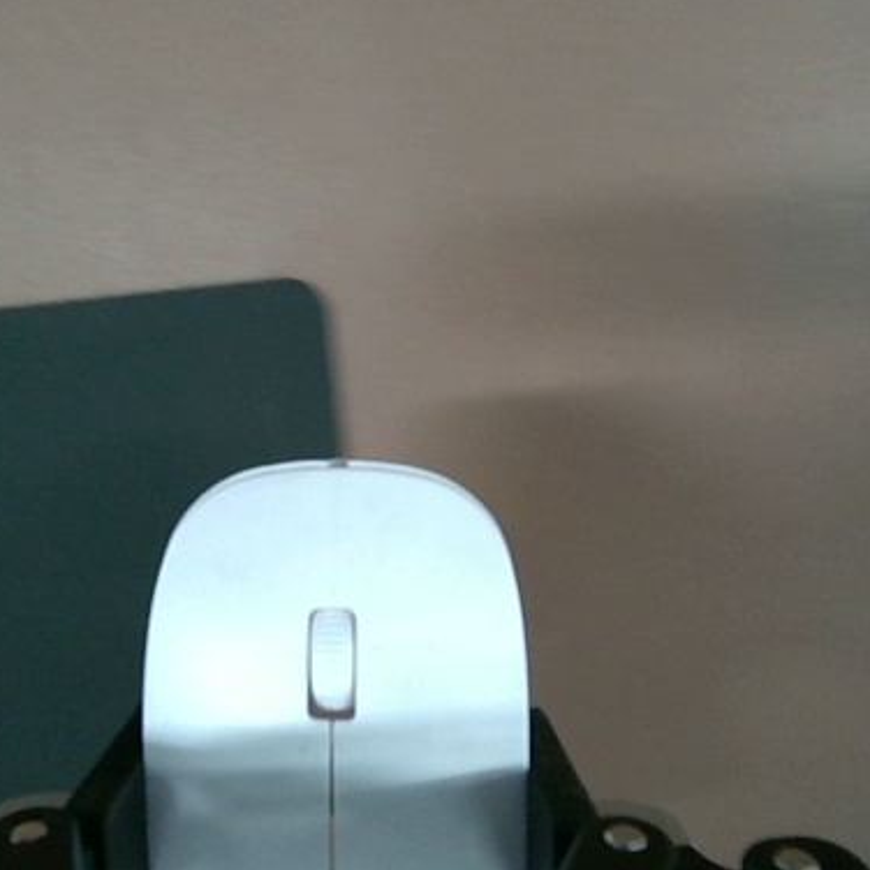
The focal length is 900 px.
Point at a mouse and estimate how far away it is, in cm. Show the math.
Pixel: (336, 734)
Endpoints: (142, 721), (528, 721)
Size in pixels = 528 - 142 = 386 px
True size ≈ 5.7 cm
Distance = focal length · true size / size in pixels = 900 · 5.7 / 386 = 13.3 cm
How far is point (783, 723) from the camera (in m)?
0.239
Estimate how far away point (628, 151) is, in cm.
21.3
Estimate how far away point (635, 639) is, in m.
0.237
